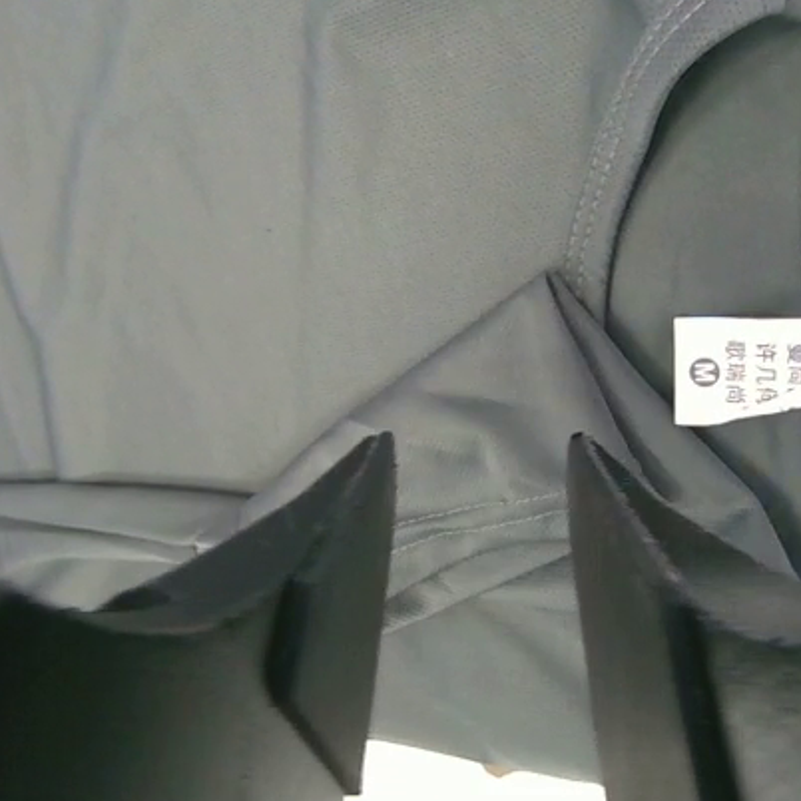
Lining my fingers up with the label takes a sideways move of 6.0 centimeters right.
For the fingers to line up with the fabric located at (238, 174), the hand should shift 7.2 centimeters left.
